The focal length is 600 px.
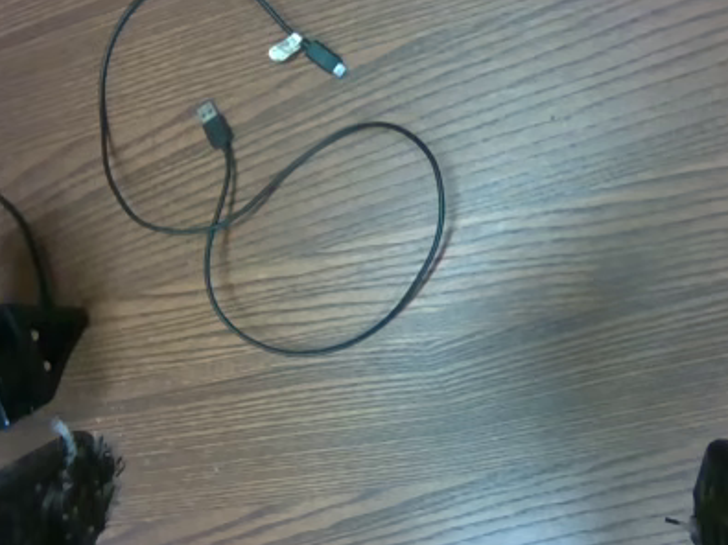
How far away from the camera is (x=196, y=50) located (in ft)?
1.374

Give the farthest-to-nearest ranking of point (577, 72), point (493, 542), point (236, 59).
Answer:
1. point (236, 59)
2. point (493, 542)
3. point (577, 72)

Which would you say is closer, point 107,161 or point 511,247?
point 511,247

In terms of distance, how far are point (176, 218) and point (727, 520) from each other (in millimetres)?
400

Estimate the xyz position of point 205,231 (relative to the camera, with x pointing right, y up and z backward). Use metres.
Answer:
(-0.109, 0.029, -0.425)

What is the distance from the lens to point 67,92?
0.448 m

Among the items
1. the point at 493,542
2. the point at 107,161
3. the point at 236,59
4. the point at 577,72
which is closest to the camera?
the point at 577,72

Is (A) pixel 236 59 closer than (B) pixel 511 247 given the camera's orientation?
No

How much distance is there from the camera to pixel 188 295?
1.417ft

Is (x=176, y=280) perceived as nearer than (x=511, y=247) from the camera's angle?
No

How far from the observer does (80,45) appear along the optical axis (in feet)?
1.454

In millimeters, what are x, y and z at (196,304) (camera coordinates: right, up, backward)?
(-116, -22, -431)

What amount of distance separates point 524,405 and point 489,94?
19.8 centimetres

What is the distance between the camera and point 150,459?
1.471 ft

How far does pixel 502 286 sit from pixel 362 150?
0.416 ft

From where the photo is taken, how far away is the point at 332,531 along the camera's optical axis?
0.414 m

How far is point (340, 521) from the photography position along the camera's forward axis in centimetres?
41.2

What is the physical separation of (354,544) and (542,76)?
12.99 inches

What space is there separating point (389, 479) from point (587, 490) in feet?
0.414

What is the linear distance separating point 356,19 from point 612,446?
31.7 cm

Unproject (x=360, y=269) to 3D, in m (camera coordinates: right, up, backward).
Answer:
(-0.002, 0.002, -0.397)

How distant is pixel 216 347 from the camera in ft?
1.406

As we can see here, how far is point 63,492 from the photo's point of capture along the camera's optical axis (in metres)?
0.084
